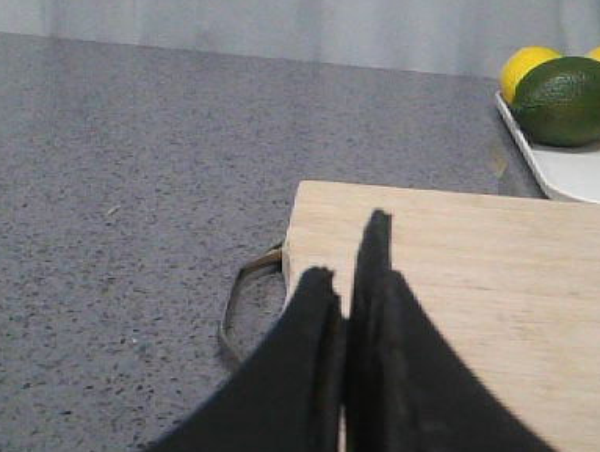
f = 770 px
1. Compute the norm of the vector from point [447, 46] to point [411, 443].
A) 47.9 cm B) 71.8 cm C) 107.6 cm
B)
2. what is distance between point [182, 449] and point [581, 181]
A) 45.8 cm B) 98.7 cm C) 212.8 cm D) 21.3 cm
A)
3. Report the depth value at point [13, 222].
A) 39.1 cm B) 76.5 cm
A)
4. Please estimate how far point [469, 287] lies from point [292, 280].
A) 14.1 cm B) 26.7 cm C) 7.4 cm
C)
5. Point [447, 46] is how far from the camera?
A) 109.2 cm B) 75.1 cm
B)
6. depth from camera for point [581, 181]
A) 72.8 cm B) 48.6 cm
B)
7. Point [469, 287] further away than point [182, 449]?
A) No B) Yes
B)
